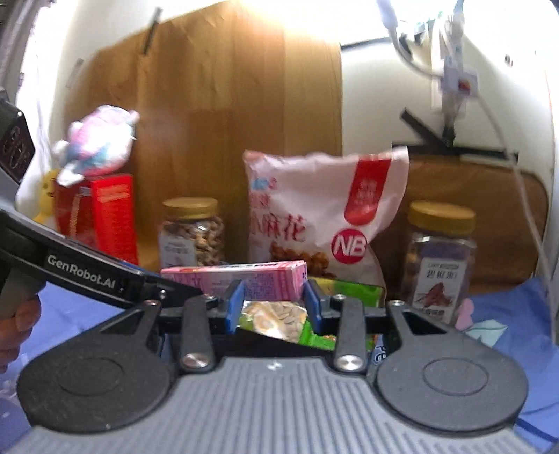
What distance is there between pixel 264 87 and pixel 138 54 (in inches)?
13.08

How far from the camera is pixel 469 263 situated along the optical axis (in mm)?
231

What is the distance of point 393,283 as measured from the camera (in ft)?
1.023

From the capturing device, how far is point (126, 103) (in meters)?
0.463

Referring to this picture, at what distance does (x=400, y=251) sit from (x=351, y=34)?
1.102ft

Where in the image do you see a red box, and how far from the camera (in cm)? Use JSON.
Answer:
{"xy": [95, 217], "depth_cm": 38.2}

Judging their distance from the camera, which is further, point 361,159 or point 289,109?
point 289,109

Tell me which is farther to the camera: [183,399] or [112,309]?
[112,309]

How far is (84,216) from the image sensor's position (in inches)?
15.27

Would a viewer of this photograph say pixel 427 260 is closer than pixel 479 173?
Yes

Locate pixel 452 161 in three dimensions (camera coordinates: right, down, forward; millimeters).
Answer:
(261, -89, 301)

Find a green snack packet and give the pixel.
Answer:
(335,291)

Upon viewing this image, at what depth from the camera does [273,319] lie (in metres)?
0.200

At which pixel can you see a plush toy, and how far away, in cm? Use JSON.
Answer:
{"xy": [94, 143], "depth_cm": 36.1}

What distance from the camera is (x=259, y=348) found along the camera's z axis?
7.20 inches

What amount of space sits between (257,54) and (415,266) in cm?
38.6

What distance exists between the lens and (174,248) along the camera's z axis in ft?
1.216

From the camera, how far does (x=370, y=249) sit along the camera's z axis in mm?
293

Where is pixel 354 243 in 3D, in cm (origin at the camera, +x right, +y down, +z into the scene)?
(9.6, 2.4, 29.0)

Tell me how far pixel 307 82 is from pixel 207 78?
177mm
